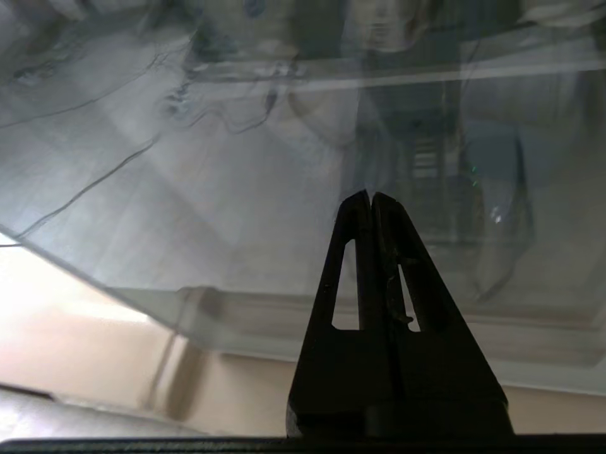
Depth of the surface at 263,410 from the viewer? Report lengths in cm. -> 36.9 cm.
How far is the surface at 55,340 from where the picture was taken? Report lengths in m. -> 0.490 m.
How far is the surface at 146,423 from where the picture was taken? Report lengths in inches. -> 15.5 in.
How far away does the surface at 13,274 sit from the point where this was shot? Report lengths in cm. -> 57.8 cm.
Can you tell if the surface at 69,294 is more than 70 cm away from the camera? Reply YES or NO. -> NO.
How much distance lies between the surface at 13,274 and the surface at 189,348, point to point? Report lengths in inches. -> 12.7 in.
